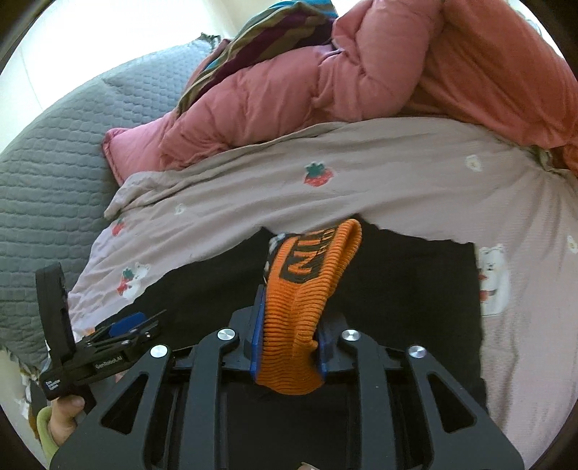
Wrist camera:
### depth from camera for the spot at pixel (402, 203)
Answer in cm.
26.7

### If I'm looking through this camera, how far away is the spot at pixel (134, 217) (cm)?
52.4

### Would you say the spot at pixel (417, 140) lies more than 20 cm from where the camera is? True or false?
True

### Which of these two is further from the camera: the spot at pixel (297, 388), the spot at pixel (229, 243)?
spot at pixel (229, 243)

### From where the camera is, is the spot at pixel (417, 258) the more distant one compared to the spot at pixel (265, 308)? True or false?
True

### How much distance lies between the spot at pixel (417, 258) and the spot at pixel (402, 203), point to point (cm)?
8.7

